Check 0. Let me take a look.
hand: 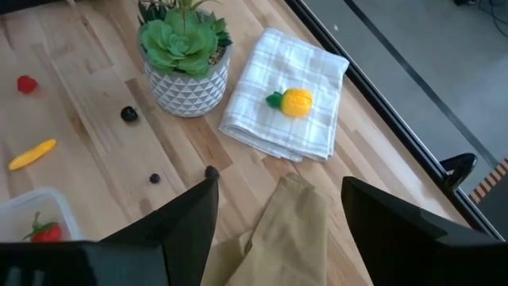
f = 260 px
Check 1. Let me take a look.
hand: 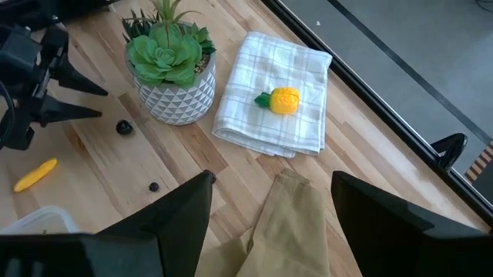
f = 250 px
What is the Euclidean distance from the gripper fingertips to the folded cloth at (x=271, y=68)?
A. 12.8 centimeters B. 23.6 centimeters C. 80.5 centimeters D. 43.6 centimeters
D
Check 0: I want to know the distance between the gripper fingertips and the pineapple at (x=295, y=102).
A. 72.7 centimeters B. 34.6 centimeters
B
